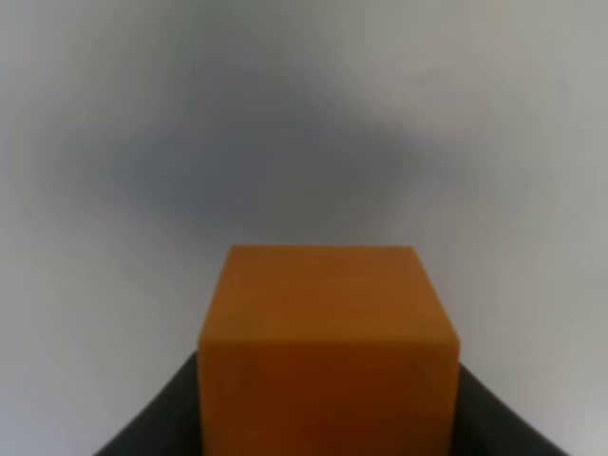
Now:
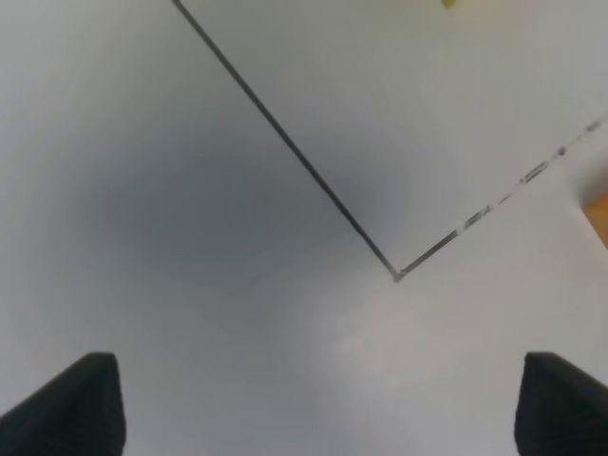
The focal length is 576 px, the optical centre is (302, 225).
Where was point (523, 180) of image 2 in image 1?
out of view
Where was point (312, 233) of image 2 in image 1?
out of view
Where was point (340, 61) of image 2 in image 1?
out of view
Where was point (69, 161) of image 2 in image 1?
out of view
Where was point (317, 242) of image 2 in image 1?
out of view
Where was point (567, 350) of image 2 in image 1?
out of view
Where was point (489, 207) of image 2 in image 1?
out of view
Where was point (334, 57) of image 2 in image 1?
out of view
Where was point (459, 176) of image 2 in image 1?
out of view
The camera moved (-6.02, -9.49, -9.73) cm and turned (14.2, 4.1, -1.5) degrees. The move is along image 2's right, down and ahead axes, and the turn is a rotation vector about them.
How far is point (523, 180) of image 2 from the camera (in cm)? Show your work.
Same point in image 1: out of view, so can't triangulate
Depth ≈ 29.0 cm
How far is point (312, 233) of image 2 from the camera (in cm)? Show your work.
Same point in image 1: out of view, so can't triangulate
Depth ≈ 28.6 cm
